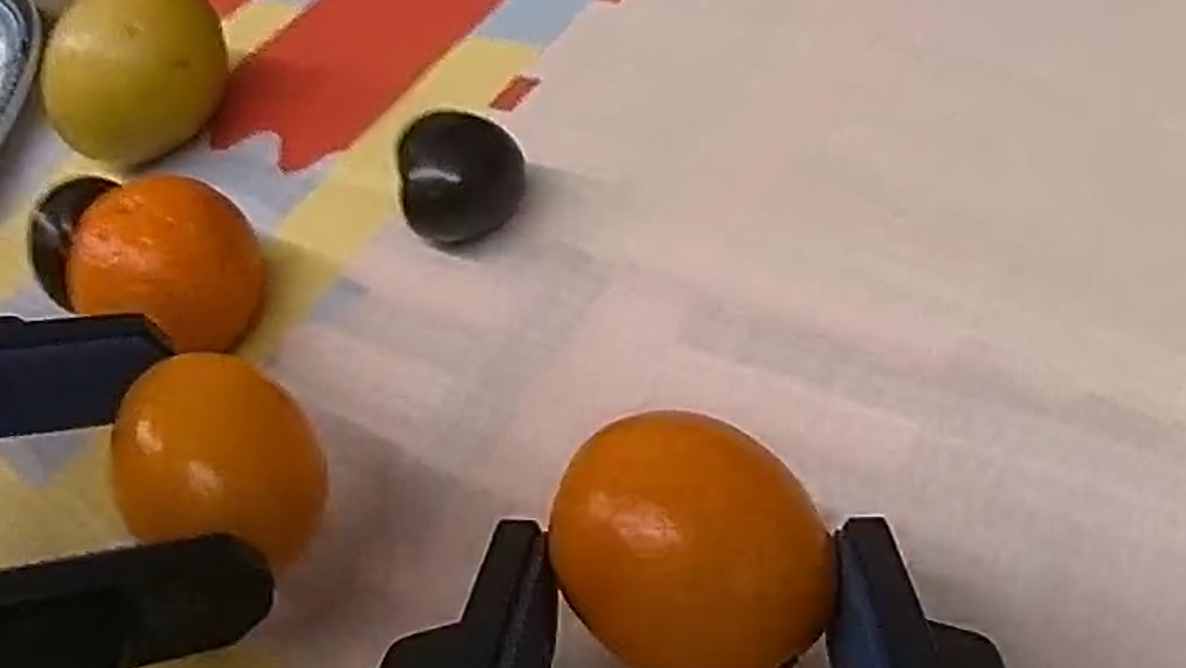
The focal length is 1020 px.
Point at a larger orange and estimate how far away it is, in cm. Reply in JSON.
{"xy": [688, 550], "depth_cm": 10.2}
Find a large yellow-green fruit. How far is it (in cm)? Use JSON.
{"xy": [140, 51], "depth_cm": 20.7}
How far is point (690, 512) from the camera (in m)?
0.104
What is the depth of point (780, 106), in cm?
22.6
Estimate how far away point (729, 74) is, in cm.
23.5
